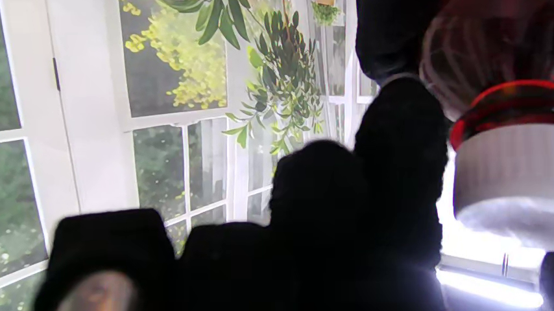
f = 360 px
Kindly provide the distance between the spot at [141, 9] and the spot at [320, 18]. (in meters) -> It's about 0.586 meters.
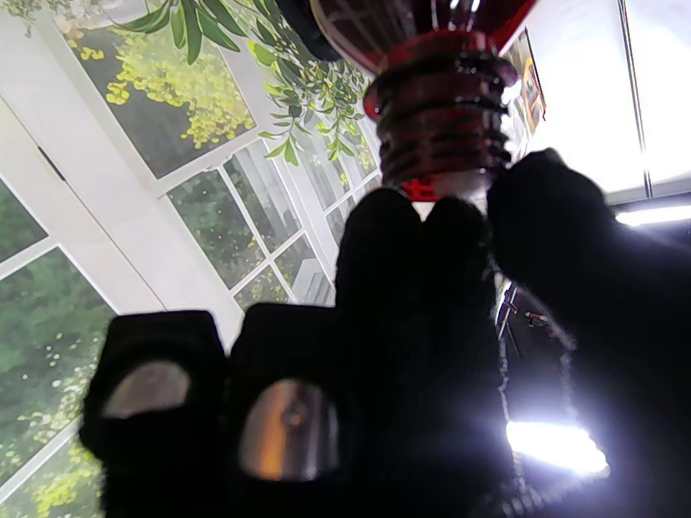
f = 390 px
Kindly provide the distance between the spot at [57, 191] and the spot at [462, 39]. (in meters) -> It's about 0.453 meters.
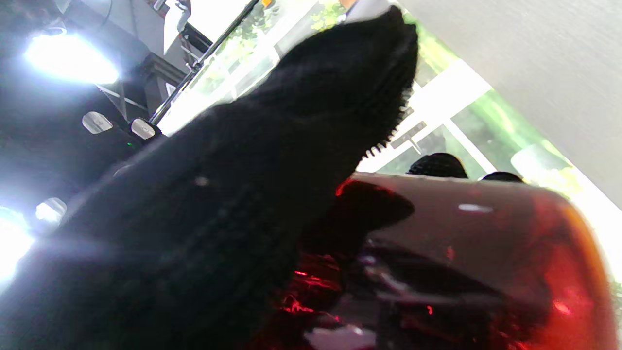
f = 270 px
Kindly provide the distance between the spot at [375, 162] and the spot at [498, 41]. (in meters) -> It's about 0.274 meters.
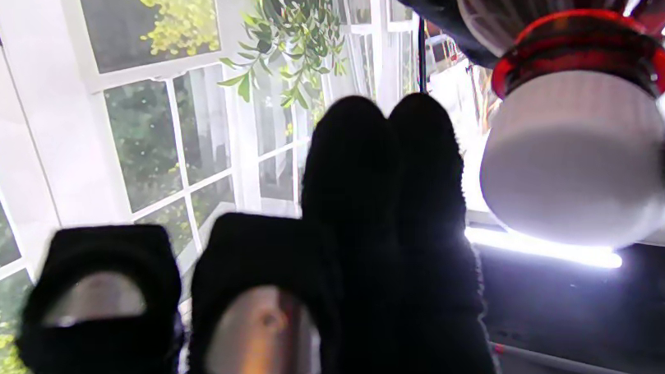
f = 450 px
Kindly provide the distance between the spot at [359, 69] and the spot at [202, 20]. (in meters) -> It's about 0.531 meters.
